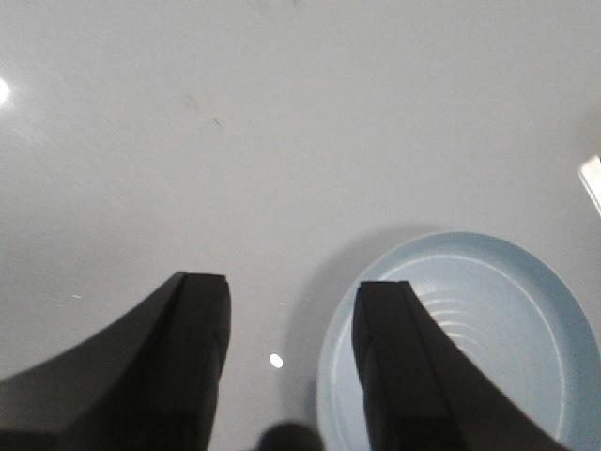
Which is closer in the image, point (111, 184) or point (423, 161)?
point (111, 184)

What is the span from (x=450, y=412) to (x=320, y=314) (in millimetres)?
202

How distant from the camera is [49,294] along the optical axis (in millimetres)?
242

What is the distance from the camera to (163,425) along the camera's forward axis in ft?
0.24

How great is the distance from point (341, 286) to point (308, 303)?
0.073ft

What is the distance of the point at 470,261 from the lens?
29.7 cm

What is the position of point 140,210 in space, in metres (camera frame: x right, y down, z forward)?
(-0.089, 0.003, 0.257)

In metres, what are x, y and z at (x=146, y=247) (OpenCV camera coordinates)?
(-0.086, 0.024, 0.255)

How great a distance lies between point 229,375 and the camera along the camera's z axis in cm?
25.6

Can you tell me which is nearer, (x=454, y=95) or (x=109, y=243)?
(x=109, y=243)

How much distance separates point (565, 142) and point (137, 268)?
0.973ft

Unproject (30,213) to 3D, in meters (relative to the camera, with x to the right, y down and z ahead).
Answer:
(-0.142, 0.005, 0.244)

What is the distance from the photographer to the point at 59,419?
0.06 meters

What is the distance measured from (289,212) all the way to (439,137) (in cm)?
11.3

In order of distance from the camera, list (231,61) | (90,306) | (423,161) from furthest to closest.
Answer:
1. (423,161)
2. (231,61)
3. (90,306)

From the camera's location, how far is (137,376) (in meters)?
0.08

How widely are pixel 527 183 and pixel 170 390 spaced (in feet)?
0.98

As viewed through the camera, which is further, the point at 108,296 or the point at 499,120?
the point at 499,120

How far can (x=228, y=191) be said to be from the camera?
10.58 inches

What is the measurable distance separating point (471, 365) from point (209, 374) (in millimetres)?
48

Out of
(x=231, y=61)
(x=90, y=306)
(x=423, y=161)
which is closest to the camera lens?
(x=90, y=306)

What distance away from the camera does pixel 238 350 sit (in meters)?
0.26

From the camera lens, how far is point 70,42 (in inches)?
10.15
